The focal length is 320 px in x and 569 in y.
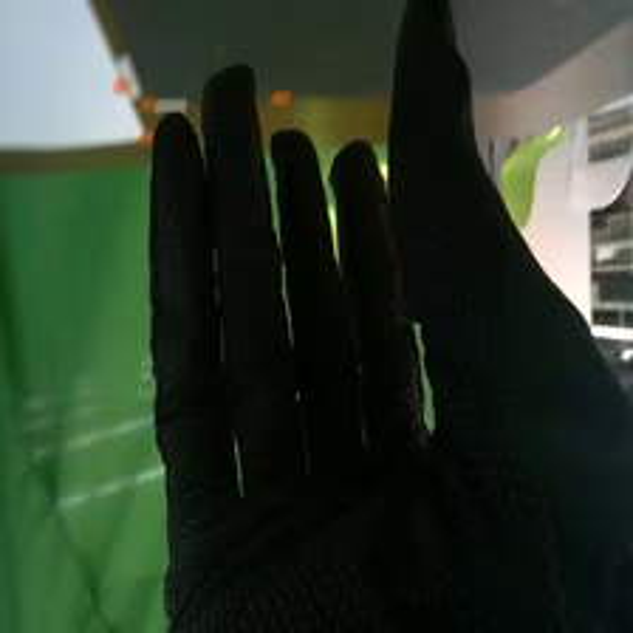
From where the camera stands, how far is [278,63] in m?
0.256

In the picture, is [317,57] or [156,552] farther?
[156,552]

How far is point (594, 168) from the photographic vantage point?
6.417 feet

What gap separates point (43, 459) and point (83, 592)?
0.925 ft

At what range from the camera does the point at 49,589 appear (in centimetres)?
101.7

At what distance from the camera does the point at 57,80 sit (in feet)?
0.723

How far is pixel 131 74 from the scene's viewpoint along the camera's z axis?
231 millimetres

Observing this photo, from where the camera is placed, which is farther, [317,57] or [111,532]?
[111,532]

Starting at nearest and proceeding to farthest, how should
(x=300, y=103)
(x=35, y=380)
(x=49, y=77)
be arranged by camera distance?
(x=49, y=77)
(x=300, y=103)
(x=35, y=380)

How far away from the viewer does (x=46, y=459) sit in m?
1.005

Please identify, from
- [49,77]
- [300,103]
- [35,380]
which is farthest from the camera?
[35,380]

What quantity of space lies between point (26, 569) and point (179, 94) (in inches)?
47.72

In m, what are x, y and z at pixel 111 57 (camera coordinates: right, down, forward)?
(-0.139, -0.097, 0.212)

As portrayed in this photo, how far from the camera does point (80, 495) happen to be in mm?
1042

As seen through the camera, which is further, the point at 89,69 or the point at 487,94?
the point at 487,94

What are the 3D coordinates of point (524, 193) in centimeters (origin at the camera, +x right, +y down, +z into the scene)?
(159.9, -53.1, 247.6)

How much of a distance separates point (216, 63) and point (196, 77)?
0.020 meters

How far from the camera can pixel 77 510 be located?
104.1cm

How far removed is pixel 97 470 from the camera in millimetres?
1054

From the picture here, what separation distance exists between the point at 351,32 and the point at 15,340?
120.6 cm

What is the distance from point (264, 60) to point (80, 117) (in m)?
0.158

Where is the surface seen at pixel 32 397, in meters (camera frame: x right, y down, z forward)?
(-0.893, 0.145, 0.985)

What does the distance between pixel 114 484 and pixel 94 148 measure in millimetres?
990
